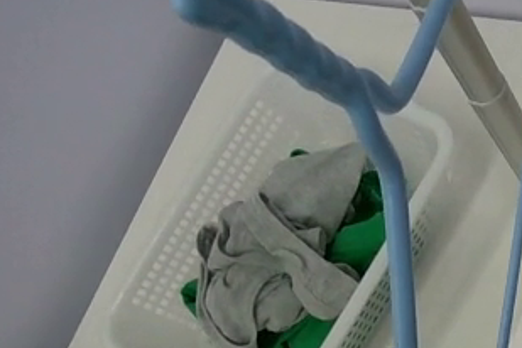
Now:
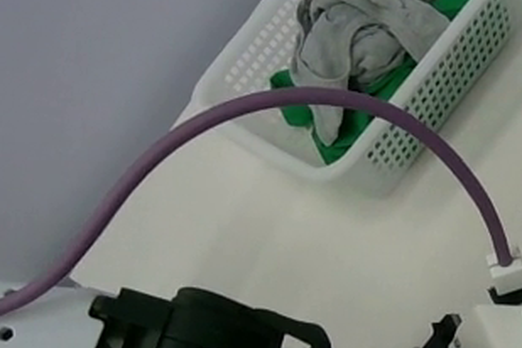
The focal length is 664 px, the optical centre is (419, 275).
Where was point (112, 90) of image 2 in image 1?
[18, 280]
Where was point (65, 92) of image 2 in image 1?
out of view
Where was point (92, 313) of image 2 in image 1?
moved
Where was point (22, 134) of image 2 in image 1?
out of view
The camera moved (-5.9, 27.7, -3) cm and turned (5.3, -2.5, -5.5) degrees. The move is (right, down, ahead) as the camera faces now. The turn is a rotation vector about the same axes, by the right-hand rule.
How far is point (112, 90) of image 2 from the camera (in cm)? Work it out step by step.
Match in image 1: (18, 280)
Lens distortion: small
Corrected for the turn = (18, 280) rotated by (-5.3, 2.5, 5.5) degrees = (54, 304)
Shift in y = 304 − 90 = 214 px
Pixels from centre = 304 − 275 = 29 px
Depth = (focal length × move down − pixels from centre × move ahead) ÷ shift = (664 × 27.7 − 29 × (-3)) ÷ 214 = (18392.8 − (-87)) ÷ 214 = 18479.8 ÷ 214 = 86.4 cm
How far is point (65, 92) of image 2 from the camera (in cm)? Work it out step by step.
Match in image 1: out of view, so can't triangulate
Estimated depth ≈ 81.1 cm
